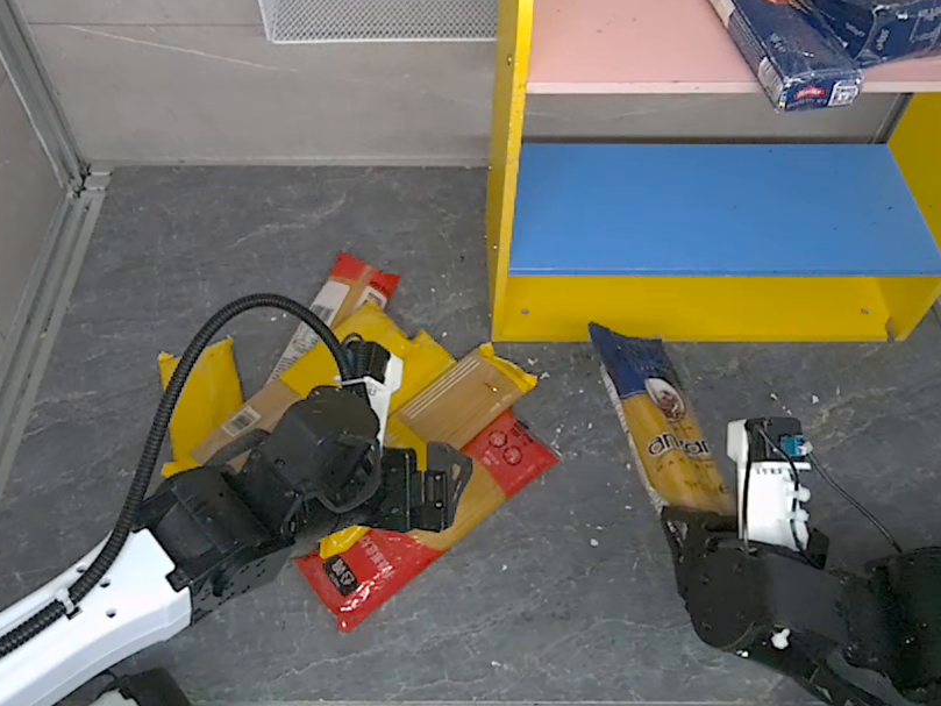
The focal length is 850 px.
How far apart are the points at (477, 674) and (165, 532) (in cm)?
41.6
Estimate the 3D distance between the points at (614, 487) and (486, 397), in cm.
17.0
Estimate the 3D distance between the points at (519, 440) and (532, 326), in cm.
16.6
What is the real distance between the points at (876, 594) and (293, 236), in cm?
82.7
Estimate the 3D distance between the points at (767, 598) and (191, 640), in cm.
58.7
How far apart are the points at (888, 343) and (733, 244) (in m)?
0.27
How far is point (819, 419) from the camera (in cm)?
97.7
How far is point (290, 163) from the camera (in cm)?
124.0
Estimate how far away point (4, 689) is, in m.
0.45
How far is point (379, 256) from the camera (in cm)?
113.1
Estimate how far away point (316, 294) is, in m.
1.05
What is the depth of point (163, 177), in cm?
121.8
